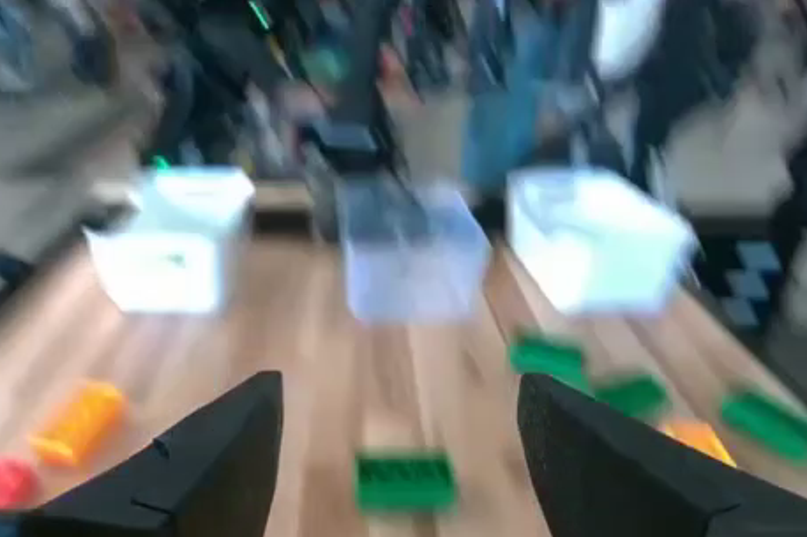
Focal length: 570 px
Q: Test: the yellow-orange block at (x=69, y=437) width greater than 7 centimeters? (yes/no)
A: no
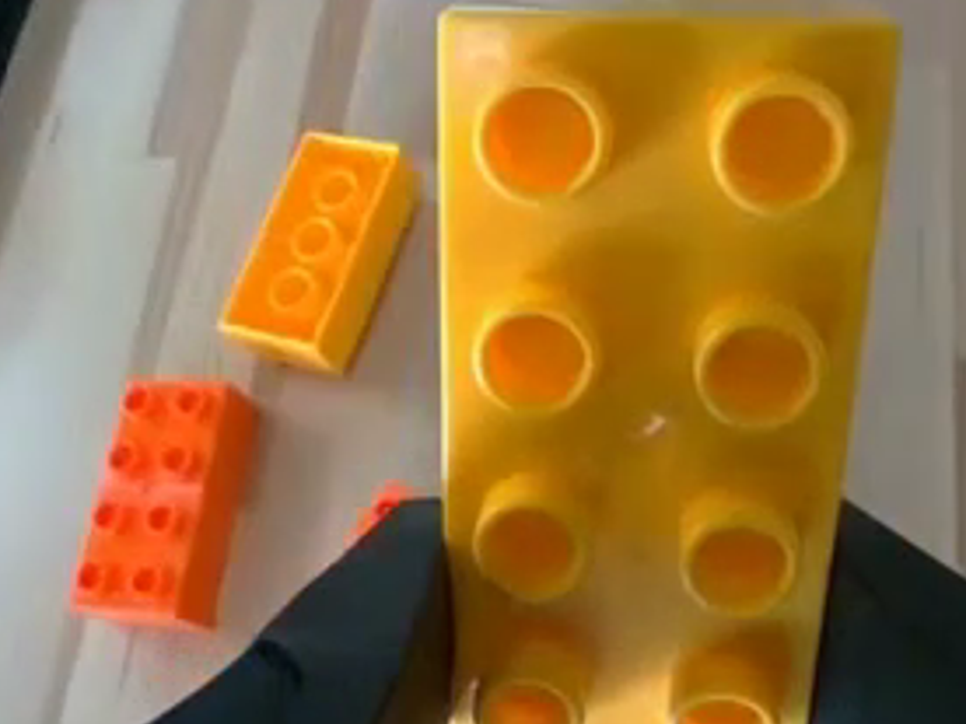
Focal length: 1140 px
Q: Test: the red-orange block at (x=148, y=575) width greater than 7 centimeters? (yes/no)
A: no
